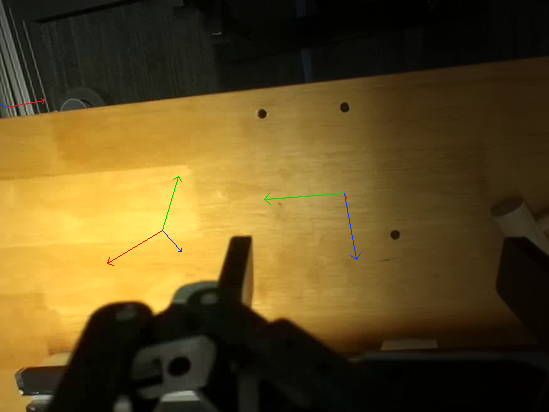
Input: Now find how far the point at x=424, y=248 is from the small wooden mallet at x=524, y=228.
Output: 9.0 cm.
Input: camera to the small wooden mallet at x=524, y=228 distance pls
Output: 39.6 cm.
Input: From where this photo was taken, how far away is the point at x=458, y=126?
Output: 41.3 cm.
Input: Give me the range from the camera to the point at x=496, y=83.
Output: 40.0 cm.
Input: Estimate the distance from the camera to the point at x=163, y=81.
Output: 126.4 cm.
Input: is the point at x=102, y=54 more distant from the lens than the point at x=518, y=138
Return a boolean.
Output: True
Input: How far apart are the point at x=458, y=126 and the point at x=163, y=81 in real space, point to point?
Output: 100.5 cm.
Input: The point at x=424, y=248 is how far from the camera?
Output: 44.3 cm.
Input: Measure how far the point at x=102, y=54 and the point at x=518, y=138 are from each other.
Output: 117.2 cm.
